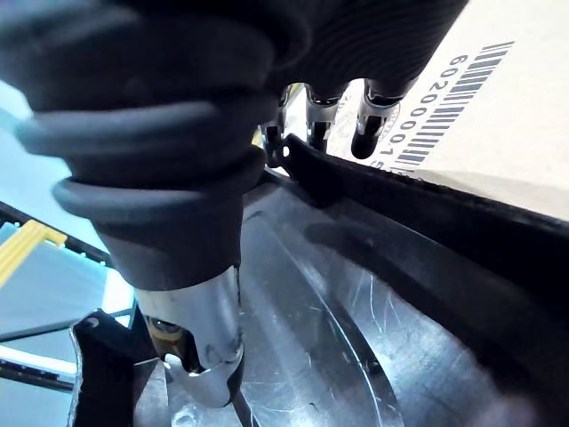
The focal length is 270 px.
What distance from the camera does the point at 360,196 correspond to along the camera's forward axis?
4.97 inches

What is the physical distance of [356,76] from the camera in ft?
0.22

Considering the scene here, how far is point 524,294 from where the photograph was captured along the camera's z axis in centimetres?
8.1

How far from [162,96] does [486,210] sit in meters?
0.08

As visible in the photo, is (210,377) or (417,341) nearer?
(210,377)

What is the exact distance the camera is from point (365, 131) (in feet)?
0.39

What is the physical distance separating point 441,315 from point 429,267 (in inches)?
0.69

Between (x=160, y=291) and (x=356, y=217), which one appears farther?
(x=356, y=217)

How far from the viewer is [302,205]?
162 mm

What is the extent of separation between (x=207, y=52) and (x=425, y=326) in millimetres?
101

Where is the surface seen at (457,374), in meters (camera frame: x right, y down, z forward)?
(0.055, 0.046, 0.082)

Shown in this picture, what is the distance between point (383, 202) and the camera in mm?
113

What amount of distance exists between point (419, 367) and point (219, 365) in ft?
0.21

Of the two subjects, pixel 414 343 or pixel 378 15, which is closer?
pixel 378 15

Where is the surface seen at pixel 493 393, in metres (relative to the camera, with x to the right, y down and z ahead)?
(0.061, 0.048, 0.075)

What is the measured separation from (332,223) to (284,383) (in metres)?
0.08

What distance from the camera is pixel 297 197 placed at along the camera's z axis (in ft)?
0.55

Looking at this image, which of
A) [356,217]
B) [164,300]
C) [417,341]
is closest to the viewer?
[164,300]

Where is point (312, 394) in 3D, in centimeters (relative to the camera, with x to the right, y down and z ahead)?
(1.3, 6.5, 10.3)

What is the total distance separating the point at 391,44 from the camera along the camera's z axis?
5.7 cm

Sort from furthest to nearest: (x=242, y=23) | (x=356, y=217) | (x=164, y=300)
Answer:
(x=356, y=217), (x=164, y=300), (x=242, y=23)

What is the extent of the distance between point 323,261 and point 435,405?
68 millimetres

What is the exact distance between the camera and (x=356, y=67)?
0.06m
